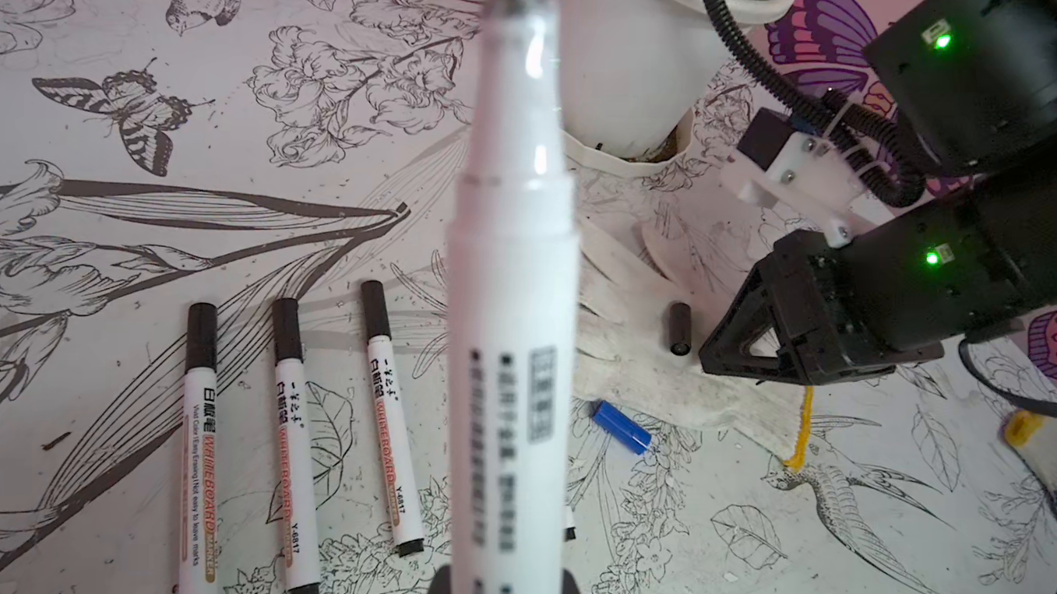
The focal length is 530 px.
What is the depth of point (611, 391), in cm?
32.2
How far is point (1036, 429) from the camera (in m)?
0.408
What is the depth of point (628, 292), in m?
0.364
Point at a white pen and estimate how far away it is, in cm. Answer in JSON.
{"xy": [512, 231], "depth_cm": 4.8}
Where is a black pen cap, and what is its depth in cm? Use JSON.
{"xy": [200, 313], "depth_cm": 26.4}
